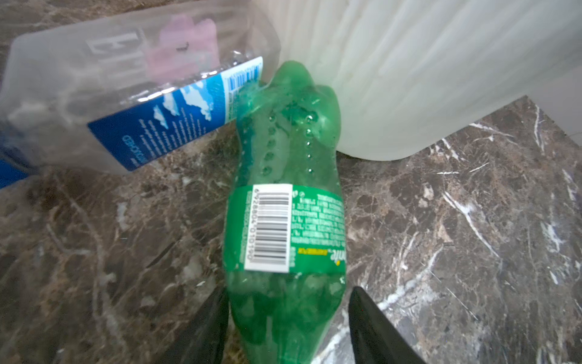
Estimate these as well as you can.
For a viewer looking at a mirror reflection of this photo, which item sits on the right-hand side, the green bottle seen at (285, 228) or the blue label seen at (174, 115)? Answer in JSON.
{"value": "the blue label"}
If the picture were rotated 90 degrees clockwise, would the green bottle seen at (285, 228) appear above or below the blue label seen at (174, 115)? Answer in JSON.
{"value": "below"}
